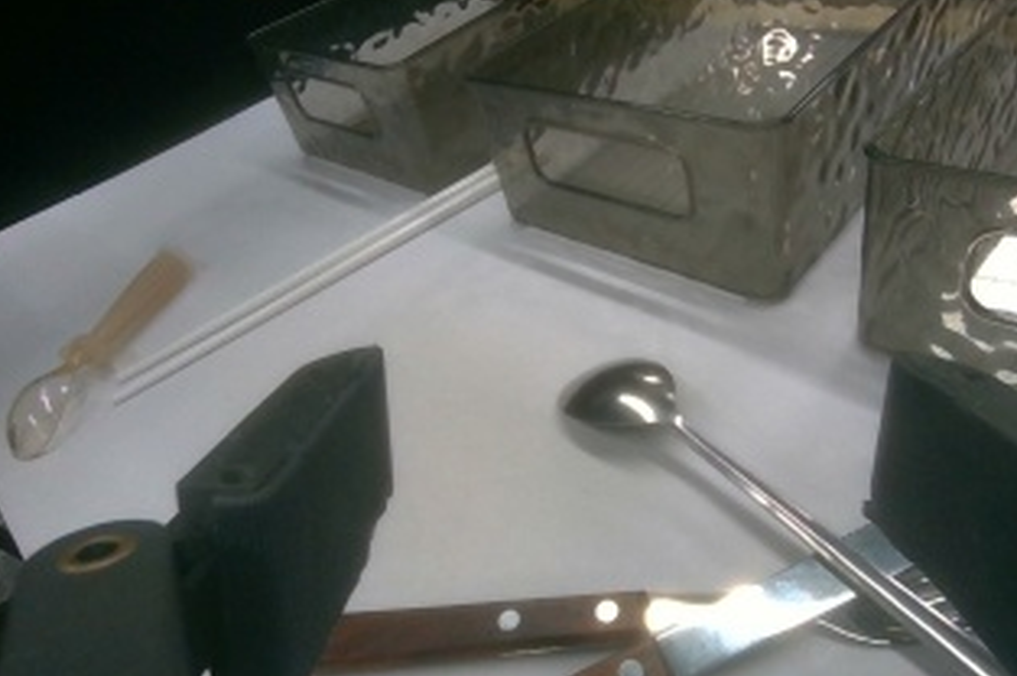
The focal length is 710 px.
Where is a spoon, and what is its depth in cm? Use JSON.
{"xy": [43, 411], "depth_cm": 31.9}
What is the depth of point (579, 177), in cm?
30.9
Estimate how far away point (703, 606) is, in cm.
18.4
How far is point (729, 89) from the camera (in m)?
0.418
